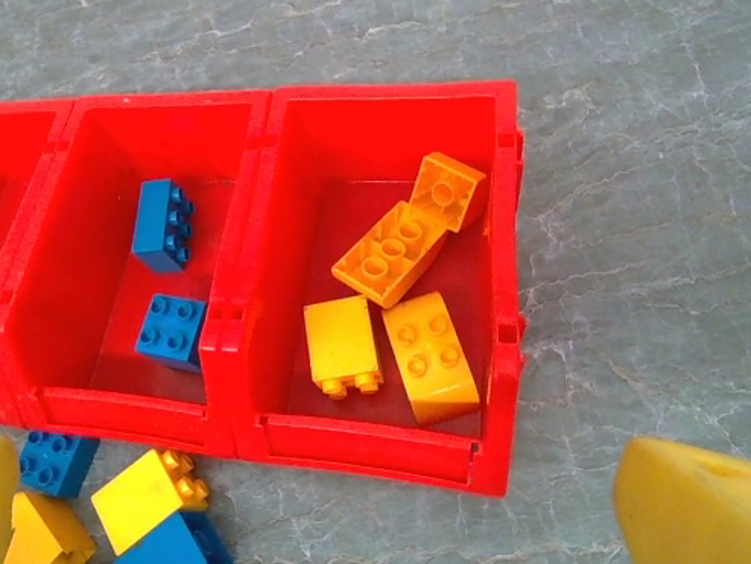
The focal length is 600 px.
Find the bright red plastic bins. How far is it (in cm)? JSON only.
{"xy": [371, 438], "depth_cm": 25.5}
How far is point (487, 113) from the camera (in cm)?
28.7
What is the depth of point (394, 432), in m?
0.254
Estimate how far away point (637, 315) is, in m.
0.294
